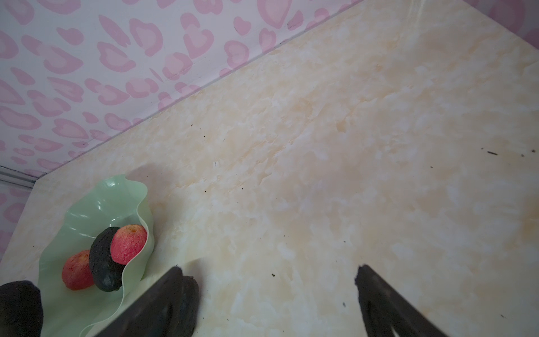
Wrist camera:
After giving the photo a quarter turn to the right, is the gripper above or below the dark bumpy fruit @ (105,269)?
below
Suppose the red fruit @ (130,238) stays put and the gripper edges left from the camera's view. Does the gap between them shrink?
yes
